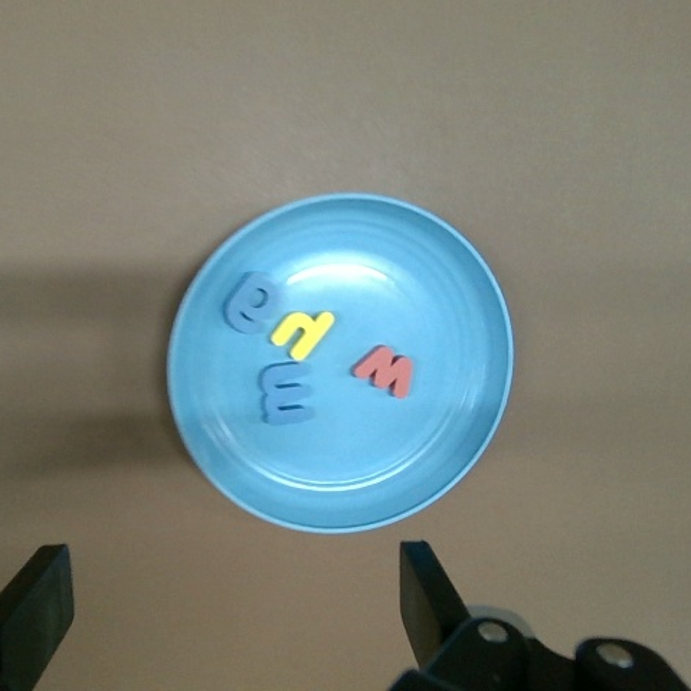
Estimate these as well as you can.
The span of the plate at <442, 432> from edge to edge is 19.7cm.
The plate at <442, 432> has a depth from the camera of 34.2cm.
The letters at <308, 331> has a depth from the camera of 31.9cm.
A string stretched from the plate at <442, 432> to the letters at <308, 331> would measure 10.6cm.
